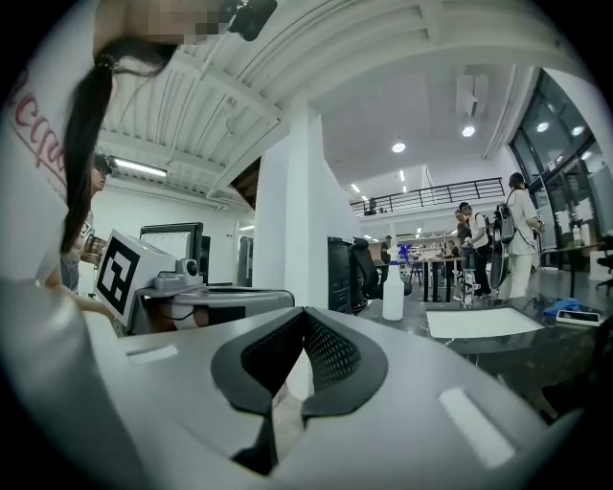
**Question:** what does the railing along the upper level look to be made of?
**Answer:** Metal, by the look of it

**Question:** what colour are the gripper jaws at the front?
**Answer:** Black

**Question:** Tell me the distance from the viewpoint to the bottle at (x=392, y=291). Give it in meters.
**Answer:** roughly 0.5 m

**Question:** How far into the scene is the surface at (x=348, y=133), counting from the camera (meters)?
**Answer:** roughly 4.4 m

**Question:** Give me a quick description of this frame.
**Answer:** A fisheye view past a gripper into a bright workshop-like space, with a dark table on the right, a person with a ponytail close by on the left, and several people standing in the background.

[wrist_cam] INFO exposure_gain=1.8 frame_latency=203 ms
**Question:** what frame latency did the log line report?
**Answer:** 203 ms

